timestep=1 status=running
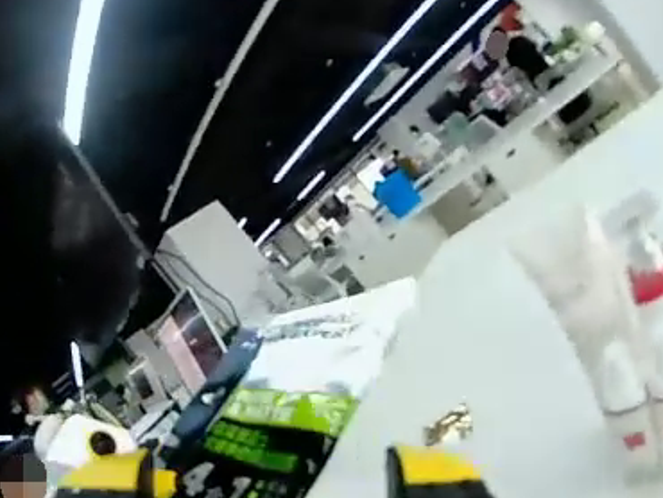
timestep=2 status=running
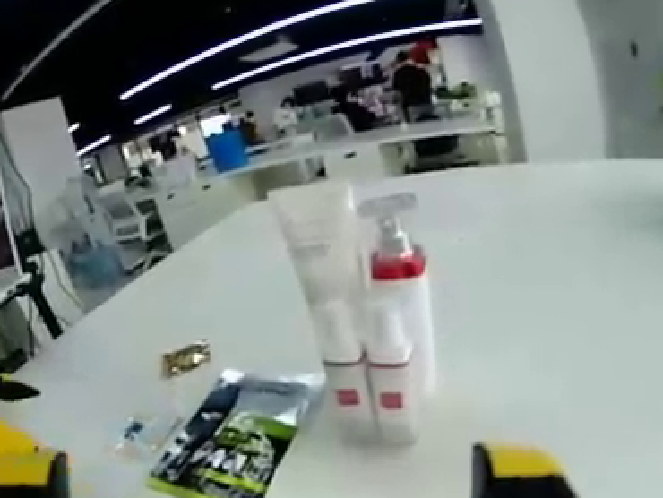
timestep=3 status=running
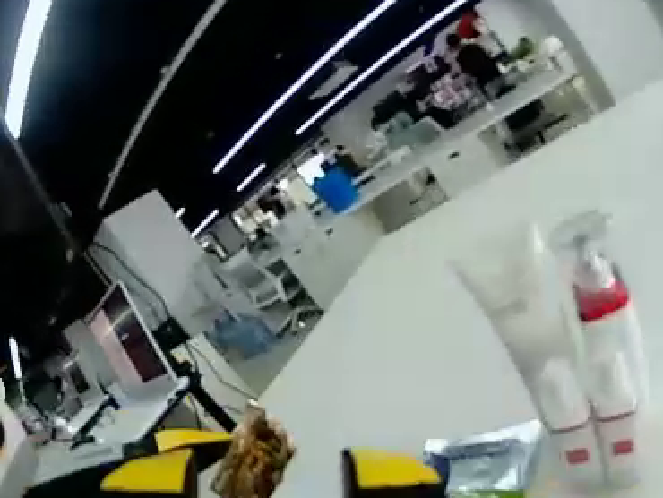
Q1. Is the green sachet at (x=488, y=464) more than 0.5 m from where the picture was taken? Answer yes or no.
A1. no

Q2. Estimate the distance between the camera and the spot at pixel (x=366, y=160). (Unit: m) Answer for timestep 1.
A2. 5.87 m

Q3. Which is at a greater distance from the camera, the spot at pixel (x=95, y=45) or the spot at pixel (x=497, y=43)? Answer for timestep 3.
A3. the spot at pixel (x=497, y=43)

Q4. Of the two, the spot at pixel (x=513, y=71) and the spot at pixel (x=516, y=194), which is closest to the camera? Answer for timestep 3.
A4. the spot at pixel (x=516, y=194)

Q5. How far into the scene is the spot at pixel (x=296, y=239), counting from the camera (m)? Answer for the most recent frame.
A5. 3.36 m

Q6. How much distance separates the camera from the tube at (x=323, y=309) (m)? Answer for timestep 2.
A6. 0.24 m

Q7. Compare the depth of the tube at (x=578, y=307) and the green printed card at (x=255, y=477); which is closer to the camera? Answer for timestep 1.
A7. the green printed card

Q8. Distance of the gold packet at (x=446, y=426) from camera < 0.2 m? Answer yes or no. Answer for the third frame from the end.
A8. no

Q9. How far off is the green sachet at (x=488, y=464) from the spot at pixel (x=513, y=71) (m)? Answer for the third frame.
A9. 3.73 m

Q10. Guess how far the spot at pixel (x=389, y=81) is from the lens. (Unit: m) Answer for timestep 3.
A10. 5.52 m

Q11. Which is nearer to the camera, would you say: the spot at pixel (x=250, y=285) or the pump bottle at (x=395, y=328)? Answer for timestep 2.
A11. the pump bottle at (x=395, y=328)

